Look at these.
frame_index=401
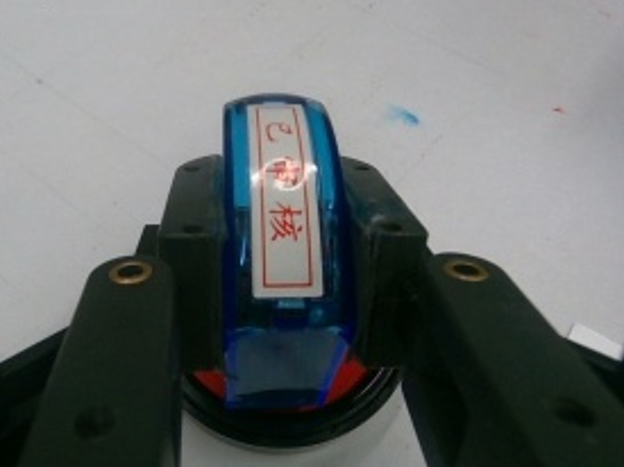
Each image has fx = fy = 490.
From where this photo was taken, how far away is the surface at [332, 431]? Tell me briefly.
The depth is 11.4 cm.
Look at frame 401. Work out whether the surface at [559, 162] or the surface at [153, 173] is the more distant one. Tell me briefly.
The surface at [559, 162], it's more distant.
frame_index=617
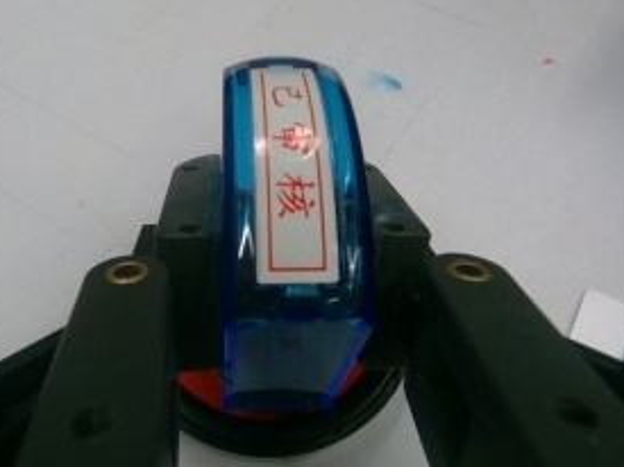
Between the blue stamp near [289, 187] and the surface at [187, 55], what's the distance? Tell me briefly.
Roughly 11.7 cm.
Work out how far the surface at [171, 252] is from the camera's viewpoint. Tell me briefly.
It's roughly 7.7 cm from the lens.
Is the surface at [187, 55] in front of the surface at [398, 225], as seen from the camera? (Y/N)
N
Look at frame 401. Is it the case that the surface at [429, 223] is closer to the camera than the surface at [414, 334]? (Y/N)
N
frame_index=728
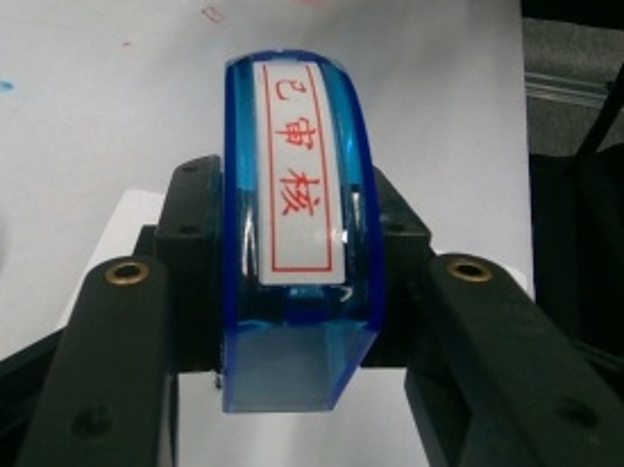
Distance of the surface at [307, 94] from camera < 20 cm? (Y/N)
Y
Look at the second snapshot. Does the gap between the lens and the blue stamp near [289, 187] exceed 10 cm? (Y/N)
N
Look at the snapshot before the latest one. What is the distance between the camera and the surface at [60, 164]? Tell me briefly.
The camera is 14.2 cm from the surface at [60, 164].
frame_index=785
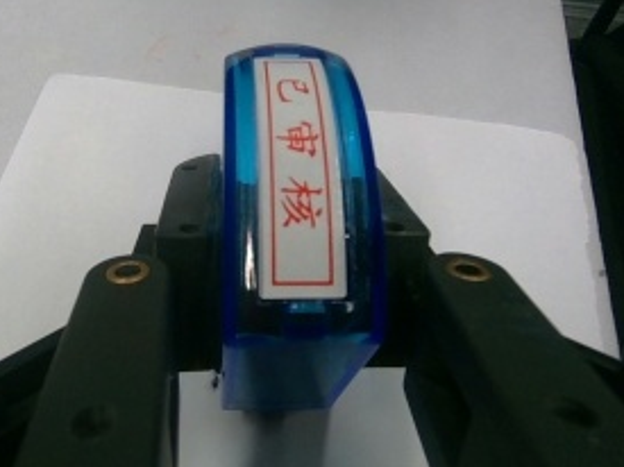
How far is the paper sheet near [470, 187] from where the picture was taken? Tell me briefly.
That's 13.1 cm.
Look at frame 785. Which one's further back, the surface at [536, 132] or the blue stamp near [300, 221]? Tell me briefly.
The surface at [536, 132] is farther.
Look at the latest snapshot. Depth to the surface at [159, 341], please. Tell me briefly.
Its depth is about 5.9 cm.
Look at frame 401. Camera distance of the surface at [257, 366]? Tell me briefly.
9.1 cm.
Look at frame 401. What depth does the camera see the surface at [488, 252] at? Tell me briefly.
16.0 cm.
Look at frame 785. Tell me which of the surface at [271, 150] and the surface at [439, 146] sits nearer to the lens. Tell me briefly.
Should be the surface at [271, 150].
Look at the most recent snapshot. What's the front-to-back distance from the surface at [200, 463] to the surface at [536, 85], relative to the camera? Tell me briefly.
Approximately 5.5 cm.
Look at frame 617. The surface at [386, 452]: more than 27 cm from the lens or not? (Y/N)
N
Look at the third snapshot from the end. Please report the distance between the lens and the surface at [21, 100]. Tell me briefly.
Around 15.3 cm.
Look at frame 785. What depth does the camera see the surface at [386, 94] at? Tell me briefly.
Depth: 14.2 cm.
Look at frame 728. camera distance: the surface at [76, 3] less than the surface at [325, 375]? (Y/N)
N
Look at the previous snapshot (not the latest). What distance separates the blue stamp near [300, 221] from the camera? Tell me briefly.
It's about 7.5 cm away.
